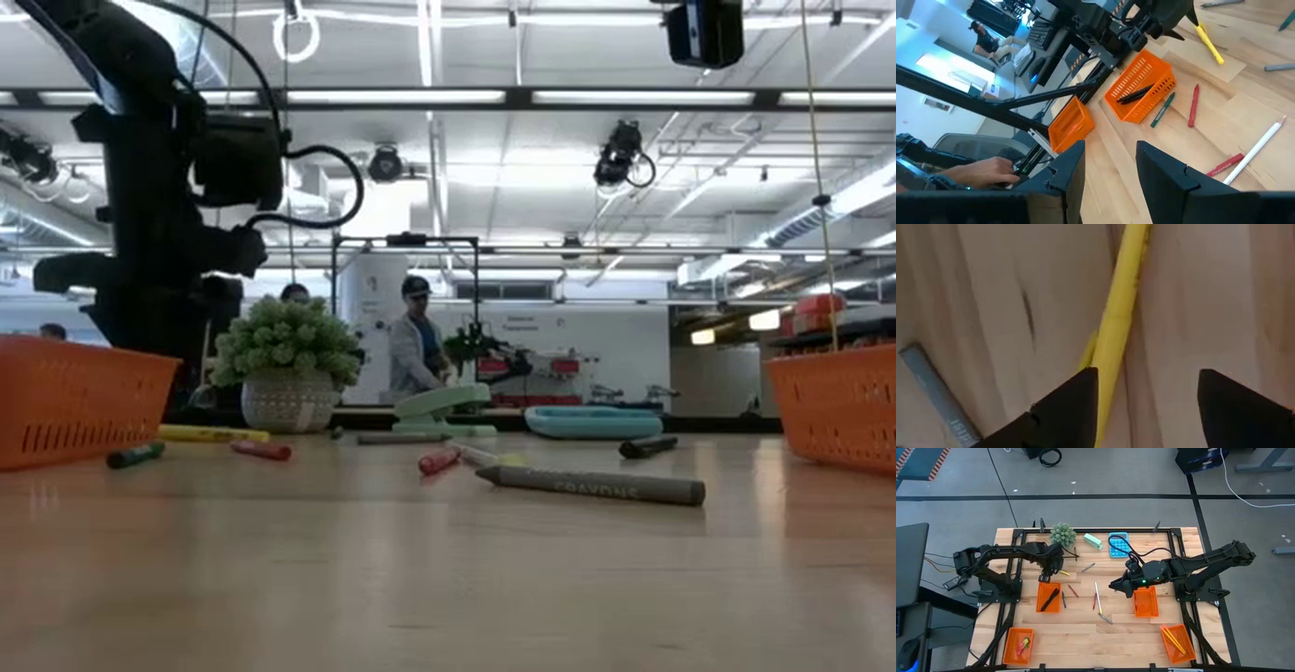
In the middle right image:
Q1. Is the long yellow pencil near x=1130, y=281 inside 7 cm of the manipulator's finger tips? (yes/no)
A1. yes

